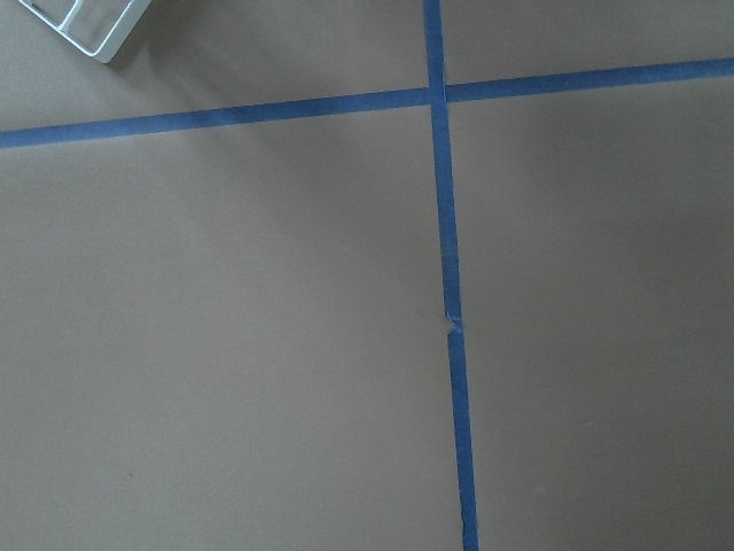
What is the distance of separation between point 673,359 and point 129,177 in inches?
13.52

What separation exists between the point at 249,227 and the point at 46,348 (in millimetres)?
151

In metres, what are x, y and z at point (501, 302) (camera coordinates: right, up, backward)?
(0.080, -0.014, -0.319)

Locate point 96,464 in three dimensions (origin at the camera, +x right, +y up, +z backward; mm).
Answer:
(-174, -119, -342)

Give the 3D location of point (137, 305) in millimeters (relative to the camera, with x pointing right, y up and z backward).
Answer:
(-142, -17, -328)

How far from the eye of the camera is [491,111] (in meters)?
0.306

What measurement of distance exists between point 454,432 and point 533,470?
0.179 feet

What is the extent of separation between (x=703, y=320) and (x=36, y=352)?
1.339 ft

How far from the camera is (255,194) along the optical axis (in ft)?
1.041

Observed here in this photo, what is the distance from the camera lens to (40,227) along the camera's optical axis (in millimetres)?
325

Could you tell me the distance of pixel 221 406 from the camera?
1.095 ft

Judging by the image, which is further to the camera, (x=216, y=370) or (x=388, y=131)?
(x=216, y=370)

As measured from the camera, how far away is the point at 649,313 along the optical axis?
1.035 feet

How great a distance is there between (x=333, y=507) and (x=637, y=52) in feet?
1.067

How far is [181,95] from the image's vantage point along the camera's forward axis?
0.312 metres

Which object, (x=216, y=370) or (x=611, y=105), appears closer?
(x=611, y=105)

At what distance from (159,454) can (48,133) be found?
20.8 centimetres

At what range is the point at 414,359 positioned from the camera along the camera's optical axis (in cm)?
32.5

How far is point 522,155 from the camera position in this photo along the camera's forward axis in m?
0.308

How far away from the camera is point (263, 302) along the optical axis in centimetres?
32.5
